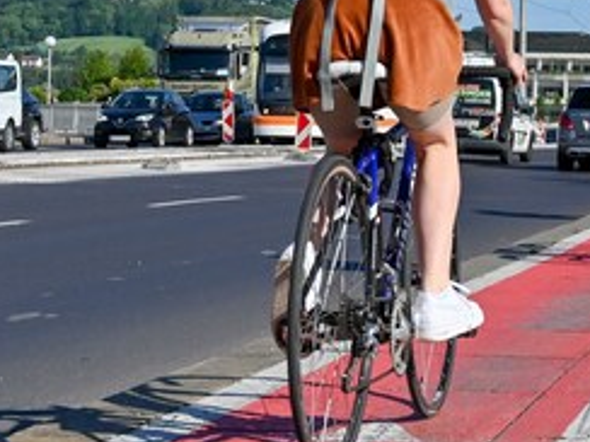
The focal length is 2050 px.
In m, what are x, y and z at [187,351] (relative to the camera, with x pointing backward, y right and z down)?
(-8.35, -0.44, 0.53)

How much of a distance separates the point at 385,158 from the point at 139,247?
336 inches

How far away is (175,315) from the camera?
9730mm

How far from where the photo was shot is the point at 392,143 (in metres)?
5.46

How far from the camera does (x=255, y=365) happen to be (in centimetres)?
730

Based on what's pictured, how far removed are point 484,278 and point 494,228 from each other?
219 inches

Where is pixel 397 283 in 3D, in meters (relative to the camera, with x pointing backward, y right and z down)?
(-5.39, 0.27, 0.17)

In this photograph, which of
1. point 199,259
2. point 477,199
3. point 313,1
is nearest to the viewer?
point 313,1

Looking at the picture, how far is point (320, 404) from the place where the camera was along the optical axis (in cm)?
507

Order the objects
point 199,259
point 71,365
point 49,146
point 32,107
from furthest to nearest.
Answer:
1. point 49,146
2. point 32,107
3. point 199,259
4. point 71,365

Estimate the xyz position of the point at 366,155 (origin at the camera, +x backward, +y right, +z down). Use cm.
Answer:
(-532, 19, -17)

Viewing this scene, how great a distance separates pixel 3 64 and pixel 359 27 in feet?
123

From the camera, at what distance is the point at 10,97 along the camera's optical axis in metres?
41.9

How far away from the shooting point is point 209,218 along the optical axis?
17253mm

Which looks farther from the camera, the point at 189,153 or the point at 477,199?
the point at 189,153

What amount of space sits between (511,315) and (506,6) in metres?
3.82

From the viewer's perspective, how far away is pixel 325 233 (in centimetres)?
501

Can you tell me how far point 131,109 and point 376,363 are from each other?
44163mm

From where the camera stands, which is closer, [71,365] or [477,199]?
[71,365]

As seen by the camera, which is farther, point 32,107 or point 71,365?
point 32,107

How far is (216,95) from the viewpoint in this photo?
54.1 m

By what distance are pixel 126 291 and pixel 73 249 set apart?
2652 mm

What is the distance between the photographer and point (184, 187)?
23668mm
